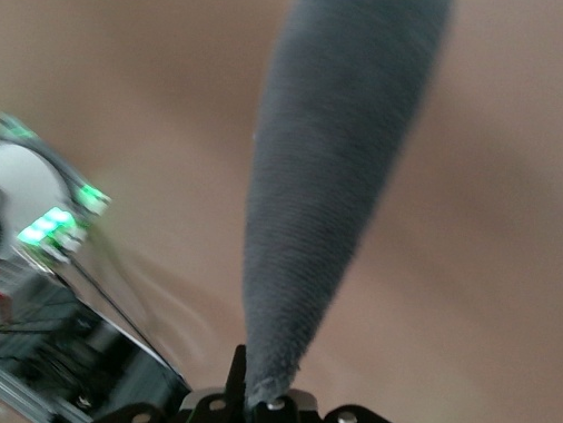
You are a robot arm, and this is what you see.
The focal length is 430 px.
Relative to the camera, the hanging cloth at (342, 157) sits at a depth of 6.7 in.
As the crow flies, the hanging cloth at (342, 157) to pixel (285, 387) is 3.4 in.
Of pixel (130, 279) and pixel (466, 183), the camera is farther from pixel (130, 279).
